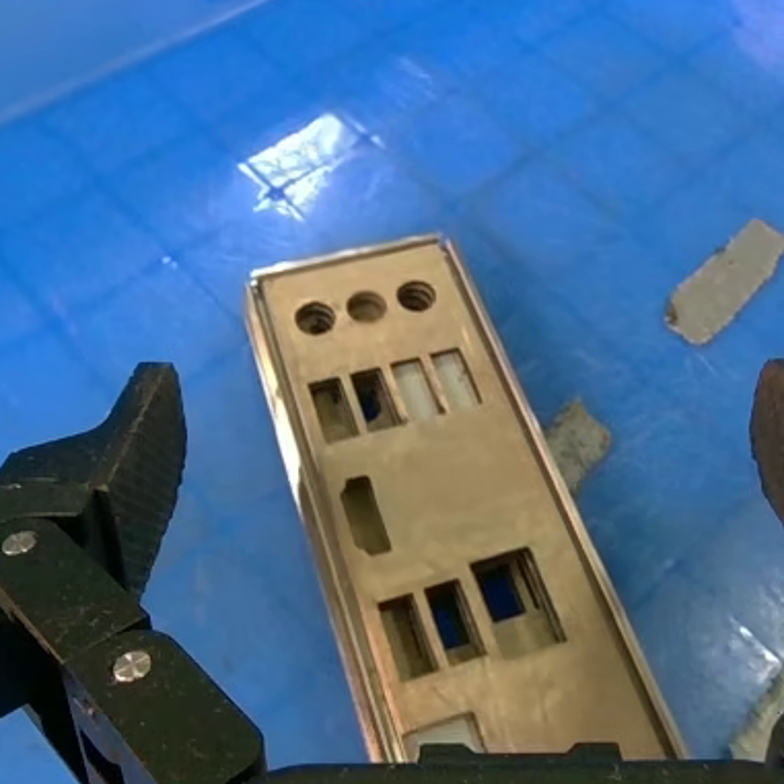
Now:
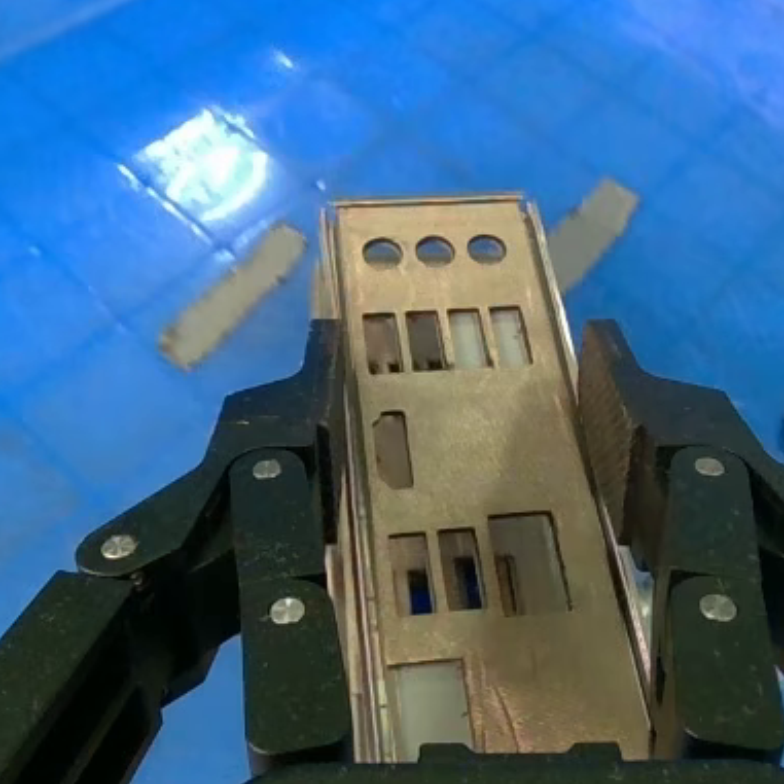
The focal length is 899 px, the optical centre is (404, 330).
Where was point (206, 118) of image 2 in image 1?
[337, 126]
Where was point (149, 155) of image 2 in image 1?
[279, 162]
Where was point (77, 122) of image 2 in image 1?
[209, 128]
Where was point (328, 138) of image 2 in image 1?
[463, 158]
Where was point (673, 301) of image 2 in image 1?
out of view
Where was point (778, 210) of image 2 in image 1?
out of view
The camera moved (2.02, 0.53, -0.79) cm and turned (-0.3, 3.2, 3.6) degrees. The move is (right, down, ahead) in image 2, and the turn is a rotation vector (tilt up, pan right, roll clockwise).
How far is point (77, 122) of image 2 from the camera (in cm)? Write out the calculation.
Same point in image 1: (209, 128)
Lens distortion: small
Without the rotation = (209, 128) rotated by (0.3, -3.2, -3.6) degrees = (143, 135)
Shift in x = 143 − 77 = 66 px
Pixels from centre = 143 − 404 = -261 px
Depth = (focal length × move right − pixels from centre × move ahead) / shift = (899 × 2.02 − (-261) × (-0.79)) / 66 = (1815.98 − 206.19) / 66 = 1609.79 / 66 = 24.4 cm
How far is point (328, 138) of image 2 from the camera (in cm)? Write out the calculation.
Same point in image 1: (463, 158)
Lens distortion: small
Without the rotation = (463, 158) rotated by (0.3, -3.2, -3.6) degrees = (402, 152)
Shift in x = 402 − 328 = 74 px
Pixels from centre = 402 − 404 = -2 px
Depth = (focal length × move right − pixels from centre × move ahead) / shift = (899 × 2.02 − (-2) × (-0.79)) / 74 = (1815.98 − 1.58) / 74 = 1814.4 / 74 = 24.5 cm
